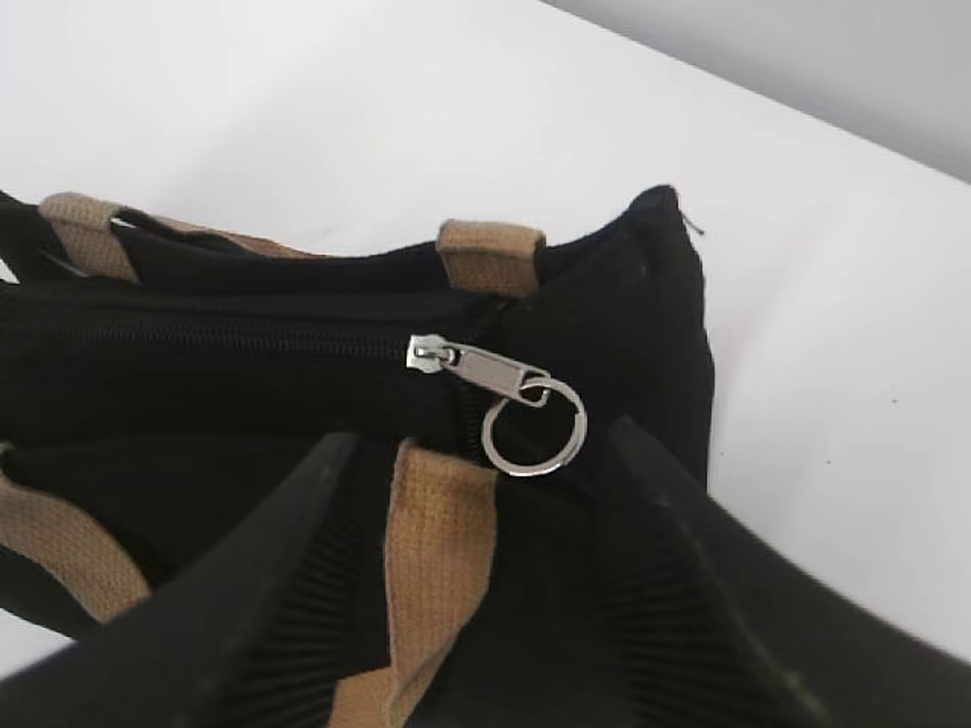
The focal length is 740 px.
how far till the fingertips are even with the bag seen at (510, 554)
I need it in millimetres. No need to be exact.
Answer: 39
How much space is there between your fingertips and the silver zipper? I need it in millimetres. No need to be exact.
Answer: 54
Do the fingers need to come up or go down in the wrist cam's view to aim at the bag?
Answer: down
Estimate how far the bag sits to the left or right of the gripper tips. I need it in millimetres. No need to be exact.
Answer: right by 7
